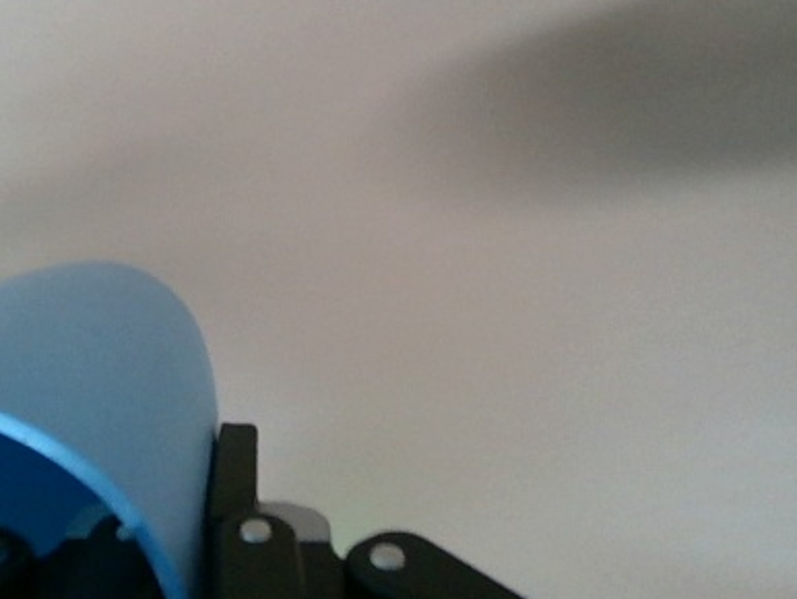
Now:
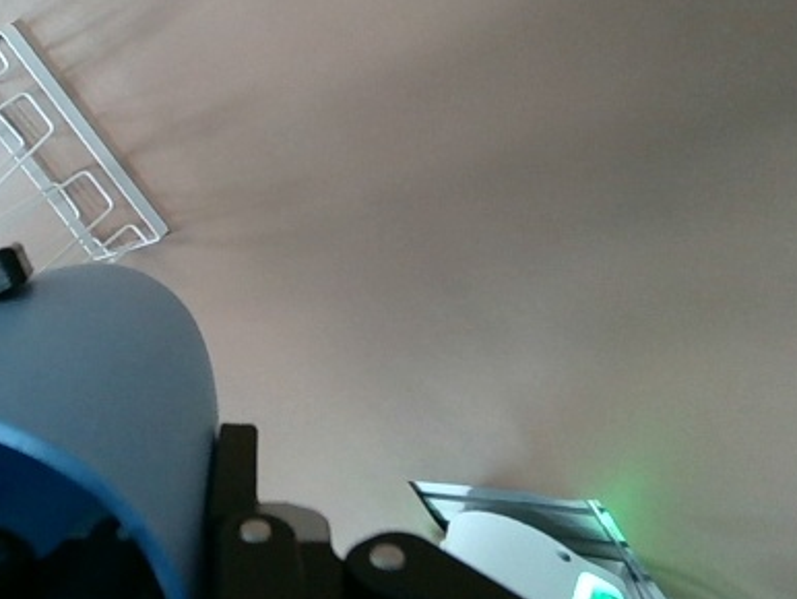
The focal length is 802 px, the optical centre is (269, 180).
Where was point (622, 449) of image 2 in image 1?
hidden
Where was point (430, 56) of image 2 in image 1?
[138, 238]
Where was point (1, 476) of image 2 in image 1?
moved
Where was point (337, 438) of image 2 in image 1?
hidden
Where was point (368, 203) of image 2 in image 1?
hidden
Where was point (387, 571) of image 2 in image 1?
on the gripper
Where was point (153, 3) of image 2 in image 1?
out of view
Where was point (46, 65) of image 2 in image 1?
out of view
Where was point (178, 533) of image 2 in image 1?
on the gripper
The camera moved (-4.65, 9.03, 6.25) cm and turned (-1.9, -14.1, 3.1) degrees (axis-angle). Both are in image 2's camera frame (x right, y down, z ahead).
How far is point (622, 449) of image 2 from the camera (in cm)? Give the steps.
Same point in image 1: hidden, so can't triangulate
Estimated depth ≈ 55.3 cm
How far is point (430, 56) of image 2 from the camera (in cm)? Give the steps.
Same point in image 1: (138, 238)
Lens distortion: small
Without the rotation = (138, 238) rotated by (1.9, 14.1, -3.1) degrees = (339, 212)
Parallax in y = 212 - 56 = 156 px
Pixels from centre = 212 - 180 = 32 px
Depth = (focal length · move down - pixels from centre · move ahead) / parallax = (802 · 9.03 - 32 · 6.25) / 156 = (7242.06 - 200) / 156 = 7042.06 / 156 = 45.1 cm
